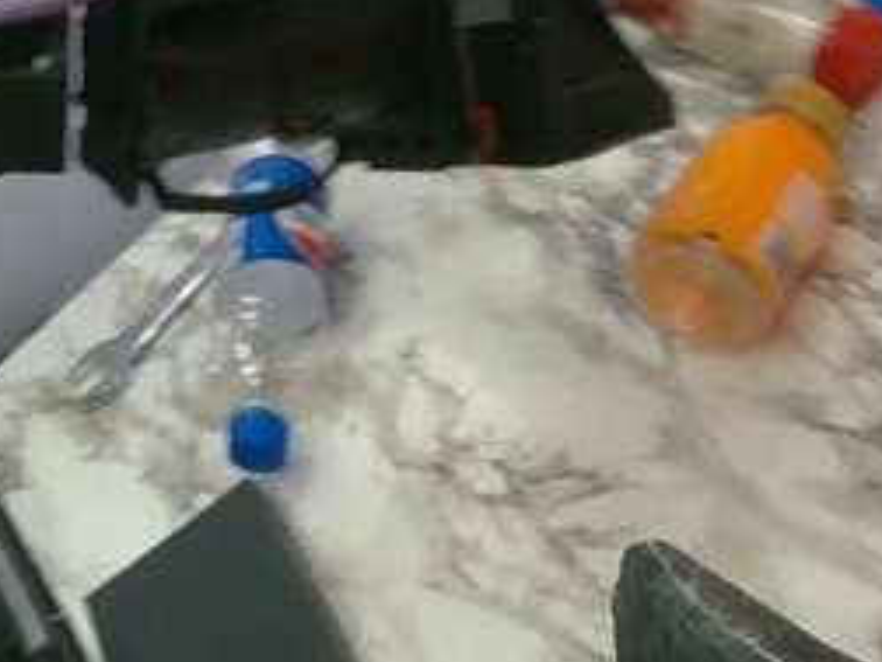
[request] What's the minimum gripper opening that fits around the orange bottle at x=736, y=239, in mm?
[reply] 63 mm
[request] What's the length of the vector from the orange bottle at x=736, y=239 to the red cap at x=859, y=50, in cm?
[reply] 13.1 cm
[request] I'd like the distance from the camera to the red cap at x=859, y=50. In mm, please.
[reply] 593 mm
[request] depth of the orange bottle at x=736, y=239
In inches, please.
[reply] 20.9 in
